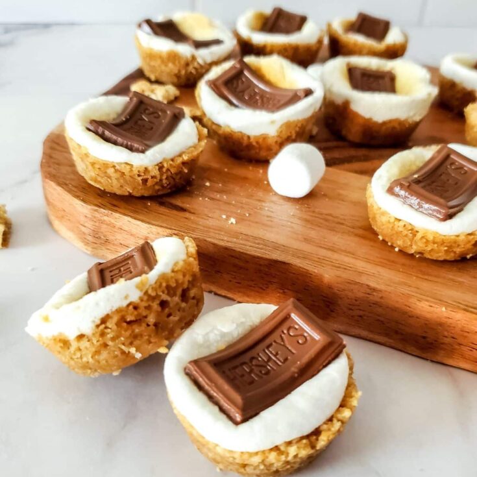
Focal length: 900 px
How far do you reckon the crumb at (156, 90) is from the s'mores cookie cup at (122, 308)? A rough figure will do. About 5 inches, straight-line.
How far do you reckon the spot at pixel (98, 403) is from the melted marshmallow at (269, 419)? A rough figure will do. About 2 inches, straight-line.
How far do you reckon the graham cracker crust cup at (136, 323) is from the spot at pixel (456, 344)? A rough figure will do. About 3 inches, straight-line.
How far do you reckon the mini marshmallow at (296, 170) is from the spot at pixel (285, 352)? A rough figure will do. About 3 inches, straight-line.
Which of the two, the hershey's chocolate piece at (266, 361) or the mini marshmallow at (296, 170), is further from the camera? I think the mini marshmallow.
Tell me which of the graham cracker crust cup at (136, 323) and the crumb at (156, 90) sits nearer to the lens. Pretty sure it's the graham cracker crust cup.
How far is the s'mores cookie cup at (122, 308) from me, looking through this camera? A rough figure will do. Approximately 8 inches.
